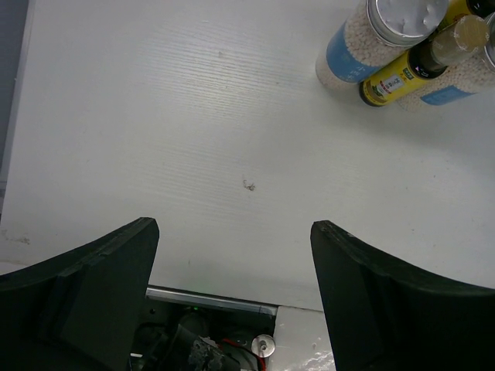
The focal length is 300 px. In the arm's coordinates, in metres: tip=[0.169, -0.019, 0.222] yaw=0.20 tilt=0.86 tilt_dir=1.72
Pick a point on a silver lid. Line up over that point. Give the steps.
Silver lid: pixel (403, 22)
Going straight down, the gripper lands at: (228, 199)
Gap right in the picture ≈ 0.124 m
Gap up in the picture ≈ 0.137 m
Picture right, in the arm's axes = (cos(yaw), sin(yaw)) = (cos(0.20), sin(0.20)) = (0.980, 0.199)
Picture up, in the arm's axes = (-sin(yaw), cos(yaw)) = (-0.199, 0.980)
Move = gap right · picture right + gap up · picture up = 0.124 · (0.980, 0.199) + 0.137 · (-0.199, 0.980) = (0.094, 0.159) m
Goal = tip + move = (0.169, -0.019) + (0.094, 0.159) = (0.263, 0.140) m
Distance to move = √(0.094² + 0.159²) = 0.185 m
Lined up before moving (within 0.02 m)? 0.185 ≥ 0.02, so no
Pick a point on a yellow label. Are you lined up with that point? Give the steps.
Yellow label: pixel (394, 81)
Going straight down, the gripper lands at: (228, 199)
Gap right in the picture ≈ 0.159 m
Gap up in the picture ≈ 0.120 m
Picture right, in the arm's axes = (cos(yaw), sin(yaw)) = (cos(0.20), sin(0.20)) = (0.980, 0.199)
Picture up, in the arm's axes = (-sin(yaw), cos(yaw)) = (-0.199, 0.980)
Move = gap right · picture right + gap up · picture up = 0.159 · (0.980, 0.199) + 0.120 · (-0.199, 0.980) = (0.132, 0.149) m
Goal = tip + move = (0.169, -0.019) + (0.132, 0.149) = (0.301, 0.130) m
Distance to move = √(0.132² + 0.149²) = 0.199 m
Lined up (within 0.02 m)? 0.199 ≥ 0.02, so no
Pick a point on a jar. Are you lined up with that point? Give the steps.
Jar: pixel (382, 28)
Going straight down, the gripper lands at: (228, 199)
Gap right in the picture ≈ 0.110 m
Gap up in the picture ≈ 0.134 m
Picture right, in the arm's axes = (cos(yaw), sin(yaw)) = (cos(0.20), sin(0.20)) = (0.980, 0.199)
Picture up, in the arm's axes = (-sin(yaw), cos(yaw)) = (-0.199, 0.980)
Move = gap right · picture right + gap up · picture up = 0.110 · (0.980, 0.199) + 0.134 · (-0.199, 0.980) = (0.081, 0.153) m
Goal = tip + move = (0.169, -0.019) + (0.081, 0.153) = (0.250, 0.134) m
Distance to move = √(0.081² + 0.153²) = 0.173 m
Lined up (within 0.02 m)? 0.173 ≥ 0.02, so no
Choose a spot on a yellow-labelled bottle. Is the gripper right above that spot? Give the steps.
Yellow-labelled bottle: pixel (462, 39)
Going straight down, the gripper lands at: (228, 199)
Gap right in the picture ≈ 0.167 m
Gap up in the picture ≈ 0.126 m
Picture right, in the arm's axes = (cos(yaw), sin(yaw)) = (cos(0.20), sin(0.20)) = (0.980, 0.199)
Picture up, in the arm's axes = (-sin(yaw), cos(yaw)) = (-0.199, 0.980)
Move = gap right · picture right + gap up · picture up = 0.167 · (0.980, 0.199) + 0.126 · (-0.199, 0.980) = (0.139, 0.157) m
Goal = tip + move = (0.169, -0.019) + (0.139, 0.157) = (0.308, 0.138) m
Distance to move = √(0.139² + 0.157²) = 0.210 m
Lined up (within 0.02 m)? 0.210 ≥ 0.02, so no
